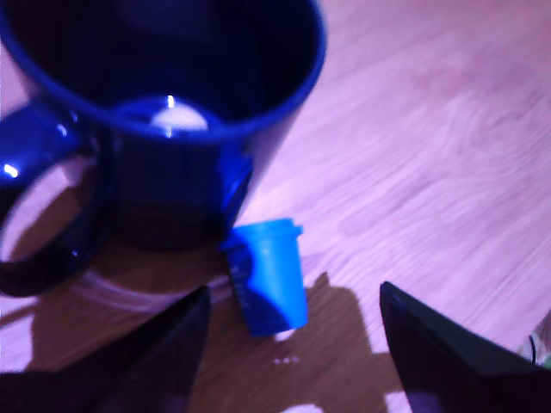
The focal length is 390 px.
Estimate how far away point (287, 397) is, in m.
0.160
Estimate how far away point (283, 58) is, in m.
0.130
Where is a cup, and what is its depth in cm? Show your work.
Pixel: (263, 257)
Edge pixels: (259, 224), (280, 331)
Apparent size = √((280 - 259)² + (331 - 224)²) = 109 px
Physical size ≈ 4.2 cm
Depth = focal length · physical size / apparent size = 390 · 4.2 / 109 = 15.0 cm
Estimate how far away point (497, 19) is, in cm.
30.4
